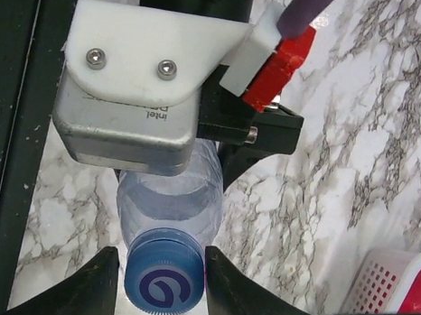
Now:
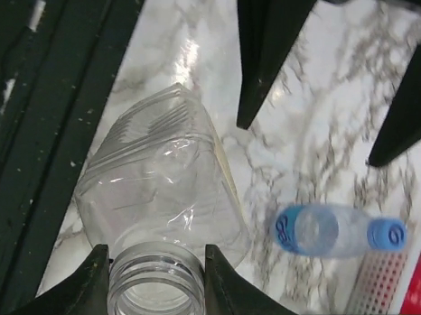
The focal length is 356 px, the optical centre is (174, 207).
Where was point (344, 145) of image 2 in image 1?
[343, 138]
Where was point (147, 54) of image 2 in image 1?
hidden
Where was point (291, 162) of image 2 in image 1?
[274, 166]
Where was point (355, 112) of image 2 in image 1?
[361, 96]
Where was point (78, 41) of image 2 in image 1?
[8, 51]
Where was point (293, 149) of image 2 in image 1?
hidden
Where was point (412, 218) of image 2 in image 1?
out of view
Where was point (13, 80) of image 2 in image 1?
out of view
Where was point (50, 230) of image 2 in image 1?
[13, 253]
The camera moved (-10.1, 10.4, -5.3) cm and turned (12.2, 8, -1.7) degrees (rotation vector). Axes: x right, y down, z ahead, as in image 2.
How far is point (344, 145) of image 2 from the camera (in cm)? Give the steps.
Same point in image 1: (343, 138)
Lens distortion: small
With the camera's turn undone = (343, 138) rotated by (-12.2, -8, 1.7) degrees = (284, 220)
Shift in y = 220 - 145 = 75 px
Pixels from centre = 220 - 207 = 13 px
Depth = (focal length * move down - pixels from centre * move ahead) / shift = (356 * 10.4 - 13 * (-5.3)) / 75 = (3702.4 - (-68.9)) / 75 = 3771.3 / 75 = 50.3 cm
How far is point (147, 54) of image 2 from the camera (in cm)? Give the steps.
Same point in image 1: hidden, so can't triangulate
Depth by eye: about 42.1 cm
